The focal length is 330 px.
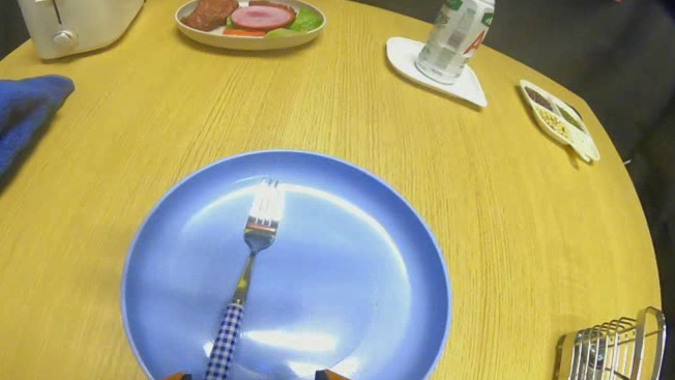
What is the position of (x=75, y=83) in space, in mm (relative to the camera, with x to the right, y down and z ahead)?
(-273, -152, 265)

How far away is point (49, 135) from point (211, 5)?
0.28 meters

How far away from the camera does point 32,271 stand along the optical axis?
15.3cm

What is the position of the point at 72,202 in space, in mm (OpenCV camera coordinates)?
(-195, 3, 192)

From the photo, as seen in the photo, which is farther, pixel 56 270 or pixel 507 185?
pixel 507 185

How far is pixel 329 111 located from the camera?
310 mm

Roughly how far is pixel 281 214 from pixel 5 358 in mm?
240

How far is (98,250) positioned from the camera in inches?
7.02

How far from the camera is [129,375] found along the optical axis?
138 millimetres

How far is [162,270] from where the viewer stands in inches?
6.77

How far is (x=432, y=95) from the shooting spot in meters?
0.38

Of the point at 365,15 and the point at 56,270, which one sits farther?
the point at 365,15

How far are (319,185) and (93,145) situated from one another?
19.5 cm

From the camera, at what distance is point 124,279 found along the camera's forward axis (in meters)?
0.15

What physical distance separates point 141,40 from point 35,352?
0.41 metres

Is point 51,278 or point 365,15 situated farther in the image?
point 365,15

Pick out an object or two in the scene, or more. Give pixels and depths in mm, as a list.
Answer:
- white coaster [466,88]: 401 mm

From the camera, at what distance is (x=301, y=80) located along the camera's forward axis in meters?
0.33
